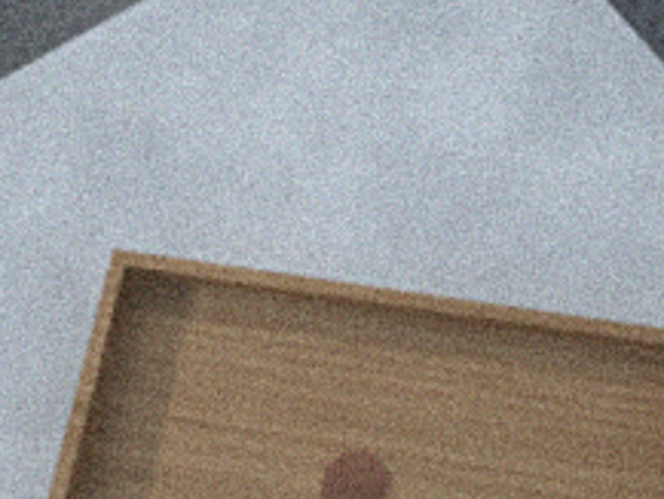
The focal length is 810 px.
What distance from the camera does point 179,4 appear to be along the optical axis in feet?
1.209

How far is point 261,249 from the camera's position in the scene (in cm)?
33.9

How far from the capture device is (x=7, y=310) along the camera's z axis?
0.337m

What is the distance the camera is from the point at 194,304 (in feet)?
1.086

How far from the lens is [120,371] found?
32.6 cm

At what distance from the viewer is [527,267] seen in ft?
1.090

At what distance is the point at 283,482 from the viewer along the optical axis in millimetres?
313
